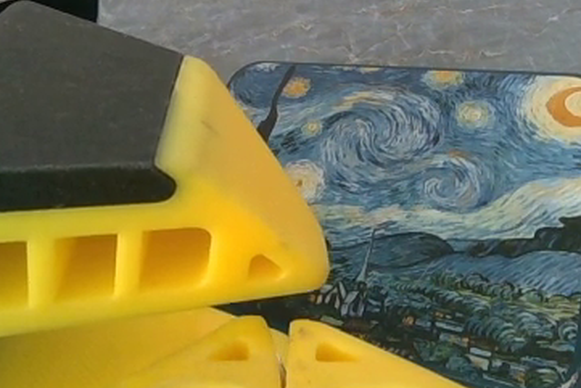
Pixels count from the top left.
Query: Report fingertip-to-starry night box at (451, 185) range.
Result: 0.156 metres
